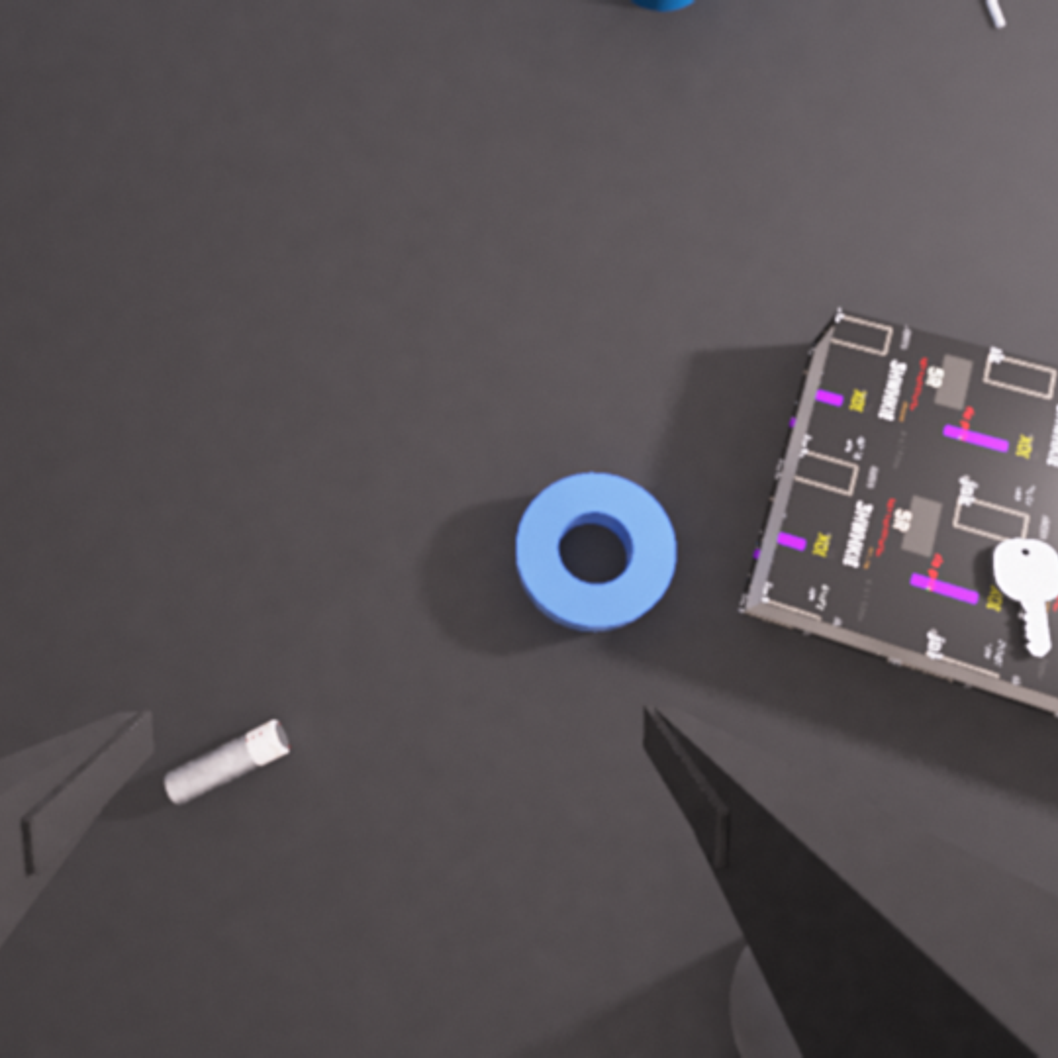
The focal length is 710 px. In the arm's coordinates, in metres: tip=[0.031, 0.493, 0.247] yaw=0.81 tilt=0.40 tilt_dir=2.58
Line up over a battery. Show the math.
Battery: pixel (226, 763)
Going straight down, the gripper lands at: (468, 720)
Error right in the image ≈ -0.100 m
Error up in the image ≈ -0.017 m
Image right, in the arm's axes = (cos(yaw), sin(yaw)) = (cos(0.81), sin(0.81)) = (0.689, 0.724)
Image up, in the arm's axes = (-sin(yaw), cos(yaw)) = (-0.724, 0.689)
Move = error right × image right + error up × image up = -0.100 × (0.689, 0.724) + (-0.017) × (-0.724, 0.689) = (-0.057, -0.084) m
Target = tip + move = (0.031, 0.493) + (-0.057, -0.084) = (-0.026, 0.409) m
Length of the move = √((-0.057)² + (-0.084)²) = 0.102 m
Lined up before moving (within 0.02 m)? 0.102 ≥ 0.02, so no
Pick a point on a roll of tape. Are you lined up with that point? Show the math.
Roll of tape: pixel (620, 518)
Going straight down, the gripper lands at: (468, 720)
Error right in the image ≈ 0.067 m
Error up in the image ≈ 0.083 m
Image right, in the arm's axes = (cos(yaw), sin(yaw)) = (cos(0.81), sin(0.81)) = (0.689, 0.724)
Image up, in the arm's axes = (-sin(yaw), cos(yaw)) = (-0.724, 0.689)
Move = error right × image right + error up × image up = 0.067 × (0.689, 0.724) + 0.083 × (-0.724, 0.689) = (-0.014, 0.106) m
Target = tip + move = (0.031, 0.493) + (-0.014, 0.106) = (0.017, 0.599) m
Length of the move = √((-0.014)² + 0.106²) = 0.107 m
Lined up (within 0.02 m)? 0.107 ≥ 0.02, so no
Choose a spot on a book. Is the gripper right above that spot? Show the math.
Book: pixel (962, 486)
Going straight down, the gripper lands at: (468, 720)
Error right in the image ≈ 0.201 m
Error up in the image ≈ 0.089 m
Image right, in the arm's axes = (cos(yaw), sin(yaw)) = (cos(0.81), sin(0.81)) = (0.689, 0.724)
Image up, in the arm's axes = (-sin(yaw), cos(yaw)) = (-0.724, 0.689)
Move = error right × image right + error up × image up = 0.201 × (0.689, 0.724) + 0.089 × (-0.724, 0.689) = (0.074, 0.207) m
Target = tip + move = (0.031, 0.493) + (0.074, 0.207) = (0.105, 0.700) m
Length of the move = √(0.074² + 0.207²) = 0.220 m
Lined up (within 0.02 m)? 0.220 ≥ 0.02, so no
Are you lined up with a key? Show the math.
Key: pixel (1027, 584)
Going straight down, the gripper lands at: (468, 720)
Error right in the image ≈ 0.216 m
Error up in the image ≈ 0.049 m
Image right, in the arm's axes = (cos(yaw), sin(yaw)) = (cos(0.81), sin(0.81)) = (0.689, 0.724)
Image up, in the arm's axes = (-sin(yaw), cos(yaw)) = (-0.724, 0.689)
Move = error right × image right + error up × image up = 0.216 × (0.689, 0.724) + 0.049 × (-0.724, 0.689) = (0.113, 0.190) m
Target = tip + move = (0.031, 0.493) + (0.113, 0.190) = (0.144, 0.683) m
Length of the move = √(0.113² + 0.190²) = 0.221 m
Lined up (within 0.02 m)? 0.221 ≥ 0.02, so no
